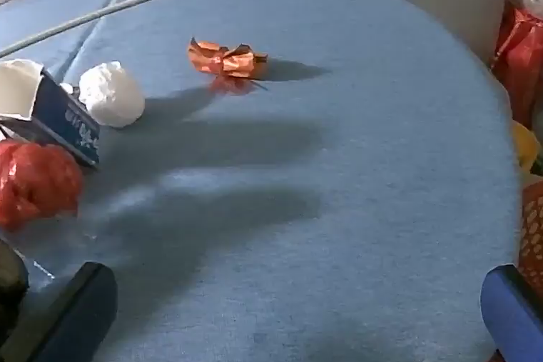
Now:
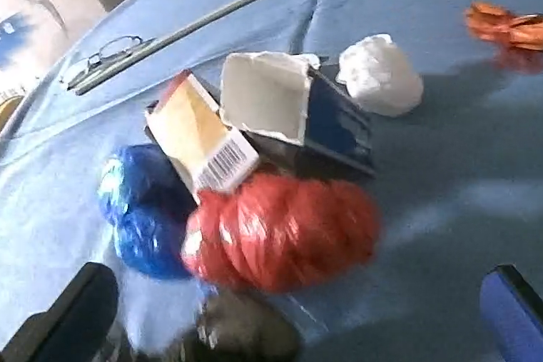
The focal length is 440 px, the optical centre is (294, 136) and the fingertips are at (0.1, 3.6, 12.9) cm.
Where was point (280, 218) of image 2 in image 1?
[6, 162]
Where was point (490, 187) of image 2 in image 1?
[190, 173]
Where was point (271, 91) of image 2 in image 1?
[17, 88]
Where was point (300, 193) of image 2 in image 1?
[22, 147]
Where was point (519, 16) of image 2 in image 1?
[230, 50]
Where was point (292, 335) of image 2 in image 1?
[20, 269]
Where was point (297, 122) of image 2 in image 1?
[29, 105]
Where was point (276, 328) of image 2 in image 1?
[7, 256]
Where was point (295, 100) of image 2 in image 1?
[31, 91]
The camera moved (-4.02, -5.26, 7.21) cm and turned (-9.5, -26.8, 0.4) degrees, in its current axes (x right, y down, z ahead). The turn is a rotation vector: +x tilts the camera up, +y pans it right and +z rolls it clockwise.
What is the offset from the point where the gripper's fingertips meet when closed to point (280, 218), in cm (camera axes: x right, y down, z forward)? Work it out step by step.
Match in image 1: (6, 162)
Lens distortion: large, but it mostly cancels out here
Without the rotation = (6, 162) rotated by (9.5, 26.8, -0.4) degrees = (244, 90)
Disparity in y = 90 - 218 = -128 px
Pixels from centre = 90 - 136 = -46 px
Depth = (focal length * move down - pixels from centre * move ahead) / disparity = (440 * (-5.26) - (-46) * 7.21) / (-128) = (-2314.4 - (-331.66)) / (-128) = -1982.74 / (-128) = 15.5 cm
Right of the camera = (x - centre x) * depth / focal length = (280 - 294) * 15.5 / 440 = -0.5 cm
Down from the camera = (y - centre y) * depth / focal length = (218 - 136) * 15.5 / 440 = 2.9 cm
Offset = (right, down, depth) - fingertips = (-0.5, 2.9, 15.5) - (0.1, 3.6, 12.9) = (-0.6, -0.7, 2.6) cm
Is that point where the fingertips would close? no
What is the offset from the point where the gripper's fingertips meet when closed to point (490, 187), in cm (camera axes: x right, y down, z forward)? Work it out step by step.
Match in image 1: (190, 173)
Lens distortion: too large to triangulate
Depth by eye: about 22.5 cm
Right of the camera: about 10.8 cm
Down from the camera: about 2.8 cm
Offset = (right, down, depth) - fingertips = (10.8, 2.8, 22.5) - (0.1, 3.6, 12.9) = (10.7, -0.8, 9.6) cm
Is that point where the fingertips would close? no
